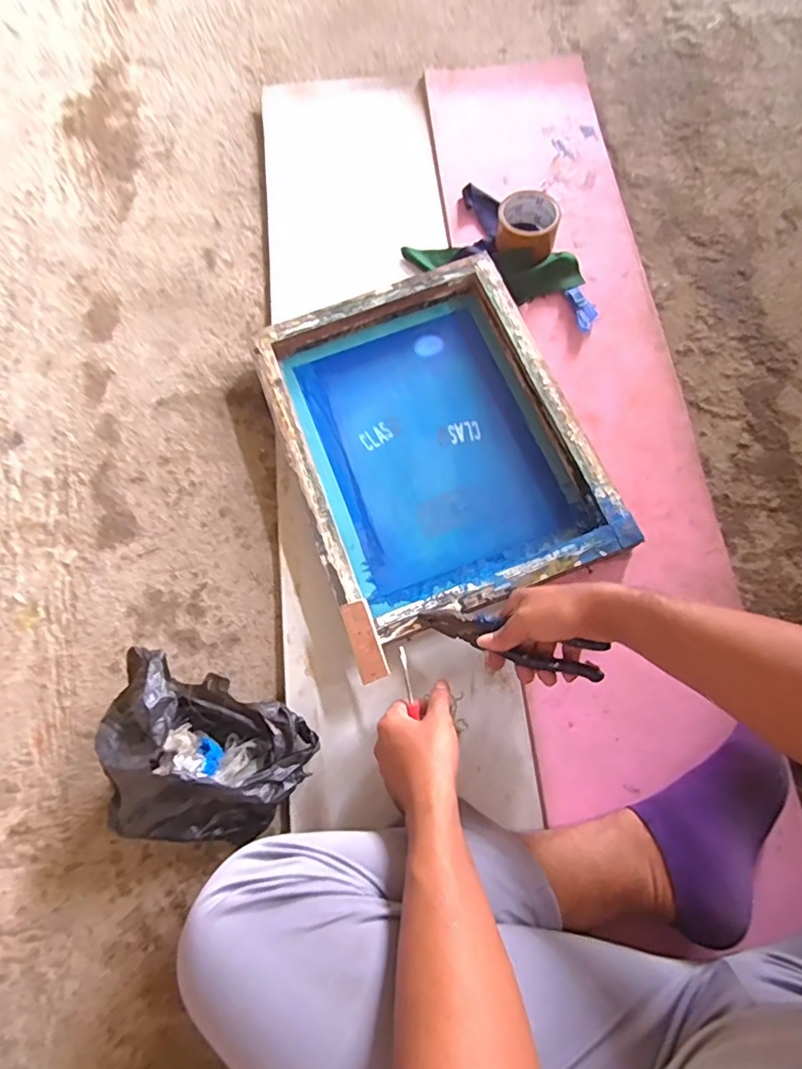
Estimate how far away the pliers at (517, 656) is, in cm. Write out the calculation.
Opposite edges: (418, 619), (596, 665)
Actual span parallel to the image plane ≈ 19.2 cm
Span in pixels = √((596 − 418)² + (665 − 619)²) = 184 px
Focal length ≈ 550 px
Distance from the camera = focal length × actual span / span in pixels = 550 × 19.2 / 184 = 57.4 cm
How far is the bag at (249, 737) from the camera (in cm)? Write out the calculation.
Opposite edges: (100, 721), (286, 801)
Actual span parallel to the image plane ≈ 21.2 cm
Span in pixels = √((286 − 100)² + (801 − 721)²) = 202 px
Distance from the camera = focal length × actual span / span in pixels = 550 × 21.2 / 202 = 57.7 cm
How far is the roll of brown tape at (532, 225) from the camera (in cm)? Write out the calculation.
Opposite edges: (537, 189), (537, 261)
Actual span parallel to the image plane ≈ 10.5 cm
Span in pixels = 261 − 189 = 72 px
Distance from the camera = focal length × actual span / span in pixels = 550 × 10.5 / 72 = 80.2 cm
